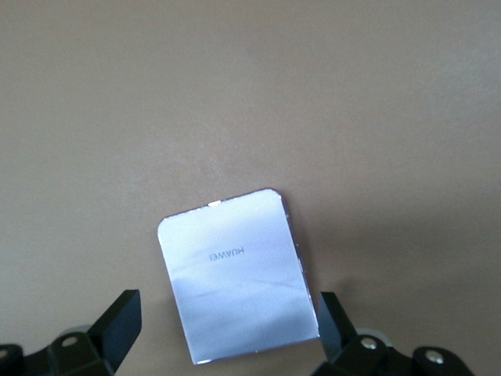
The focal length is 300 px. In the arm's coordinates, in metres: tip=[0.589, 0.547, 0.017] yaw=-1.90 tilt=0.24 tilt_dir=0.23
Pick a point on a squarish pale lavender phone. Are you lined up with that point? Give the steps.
Squarish pale lavender phone: pixel (236, 274)
Spot straight below the gripper: (234, 296)
Offset right in the picture ≈ 0.001 m
Offset up in the picture ≈ 0.012 m
Picture right, in the arm's axes = (cos(yaw), sin(yaw)) = (cos(-1.90), sin(-1.90)) = (-0.323, -0.946)
Picture up, in the arm's axes = (-sin(yaw), cos(yaw)) = (0.946, -0.323)
Move = offset right × picture right + offset up × picture up = 0.001 × (-0.323, -0.946) + 0.012 × (0.946, -0.323) = (0.011, -0.005) m
Target = tip + move = (0.589, 0.547) + (0.011, -0.005) = (0.600, 0.542) m
Distance to move = √(0.011² + (-0.005)²) = 0.012 m
Lined up (within 0.02 m)? 0.012 < 0.02, so yes
